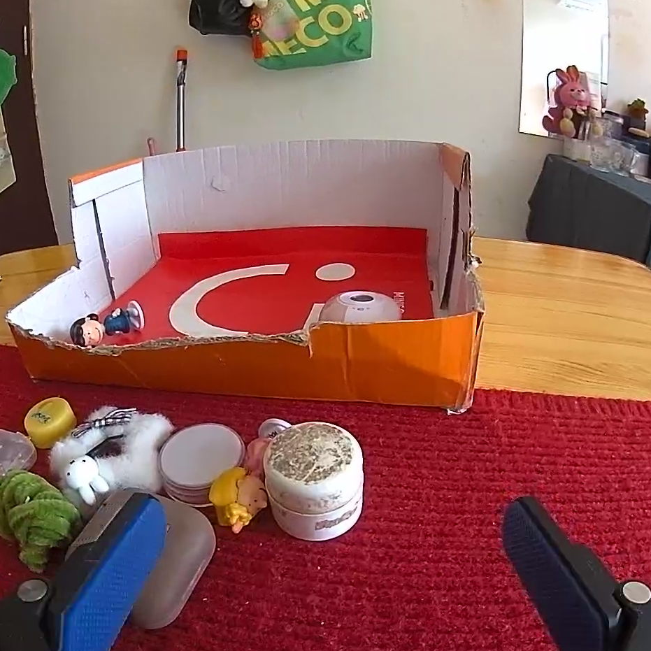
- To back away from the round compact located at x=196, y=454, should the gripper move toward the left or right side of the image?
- Right
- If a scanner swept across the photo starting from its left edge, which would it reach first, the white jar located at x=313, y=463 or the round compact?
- The round compact
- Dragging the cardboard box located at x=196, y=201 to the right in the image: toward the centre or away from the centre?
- Toward the centre
